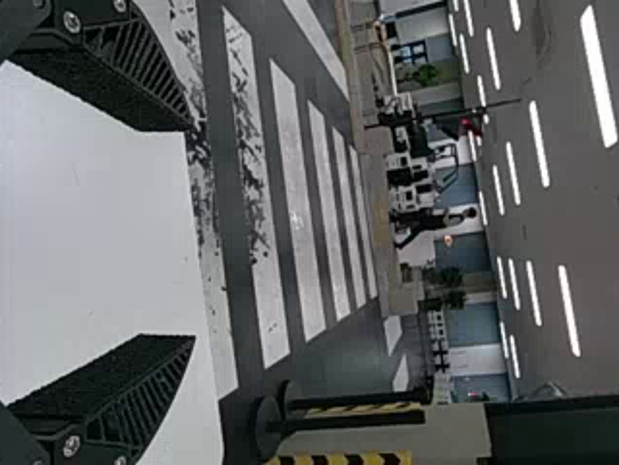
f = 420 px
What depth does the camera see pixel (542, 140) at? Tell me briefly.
Looks like 570 centimeters.
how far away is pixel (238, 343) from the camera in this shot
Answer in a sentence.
The camera is 226 centimeters from pixel (238, 343).
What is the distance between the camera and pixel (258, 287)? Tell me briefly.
Depth: 257 centimeters.
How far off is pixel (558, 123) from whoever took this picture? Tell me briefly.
Roughly 496 centimeters.
